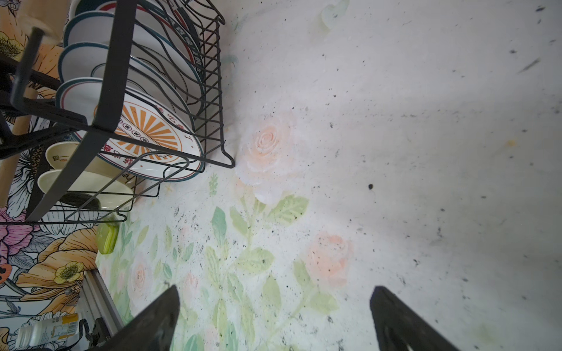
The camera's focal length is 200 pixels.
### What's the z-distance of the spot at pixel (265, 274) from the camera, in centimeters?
22.0

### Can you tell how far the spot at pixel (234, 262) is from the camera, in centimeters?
25.2

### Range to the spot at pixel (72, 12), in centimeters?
25.0

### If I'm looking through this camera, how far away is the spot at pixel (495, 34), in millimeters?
143

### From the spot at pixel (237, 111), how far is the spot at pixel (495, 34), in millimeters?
270

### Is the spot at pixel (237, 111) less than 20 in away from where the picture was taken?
Yes

